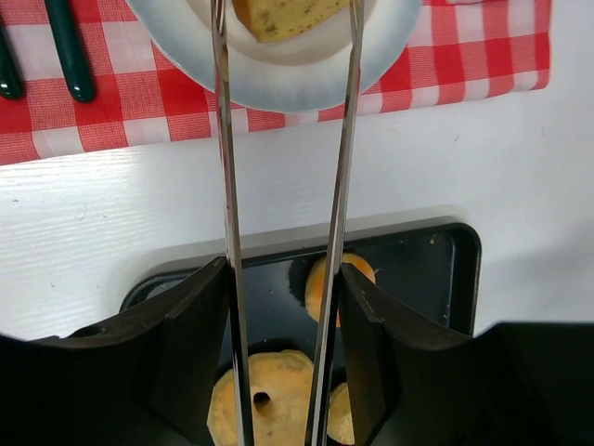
Distance from camera to the bread located at (290, 15) minus distance to pixel (225, 315): what is it? [mm]
Around 72mm.
Pixel (581, 261) further away than pixel (210, 121)? Write 1 for yes and 0 for no.
1
What's the straight distance from pixel (225, 315) over to the plate located at (307, 79)? [mm]
Around 176mm.
